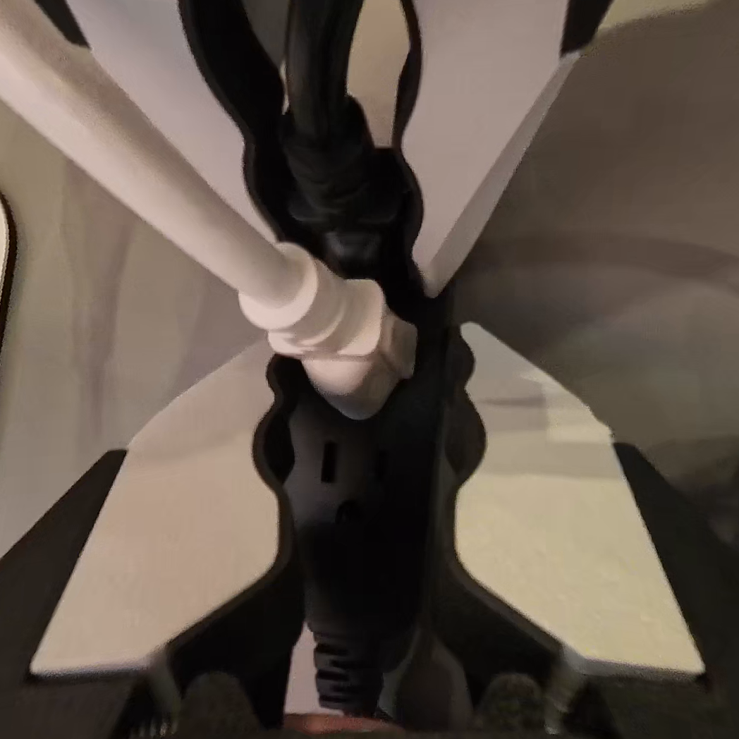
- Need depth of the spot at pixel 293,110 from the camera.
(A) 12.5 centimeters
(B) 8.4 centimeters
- (B) 8.4 centimeters
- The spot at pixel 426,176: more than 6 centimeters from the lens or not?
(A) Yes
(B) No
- (A) Yes
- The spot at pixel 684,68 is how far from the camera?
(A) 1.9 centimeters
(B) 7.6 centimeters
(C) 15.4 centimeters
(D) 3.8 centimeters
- (C) 15.4 centimeters
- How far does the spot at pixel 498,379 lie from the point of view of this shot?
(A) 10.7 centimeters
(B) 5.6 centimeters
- (A) 10.7 centimeters
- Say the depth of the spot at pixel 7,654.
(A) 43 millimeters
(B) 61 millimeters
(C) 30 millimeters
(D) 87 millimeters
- (B) 61 millimeters
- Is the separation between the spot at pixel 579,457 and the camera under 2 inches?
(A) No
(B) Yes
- (A) No
